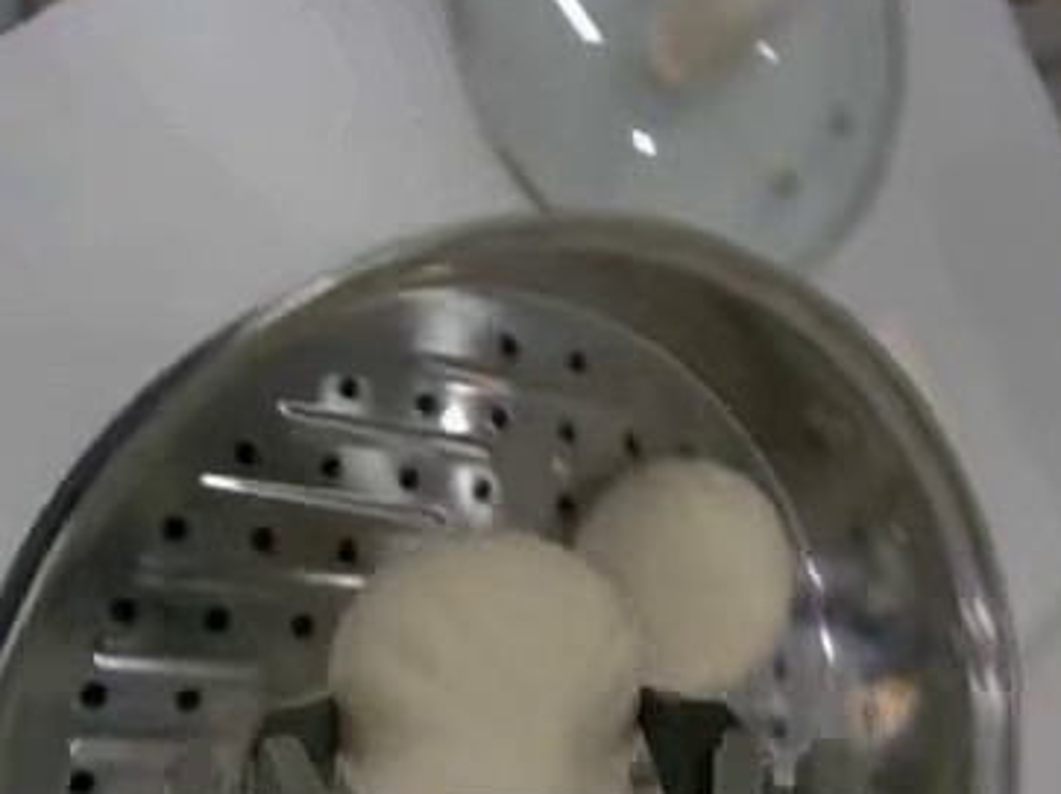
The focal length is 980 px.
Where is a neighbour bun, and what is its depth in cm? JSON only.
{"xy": [687, 558], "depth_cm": 28.3}
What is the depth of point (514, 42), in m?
0.461
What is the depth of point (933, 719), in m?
0.317
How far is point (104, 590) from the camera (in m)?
0.249
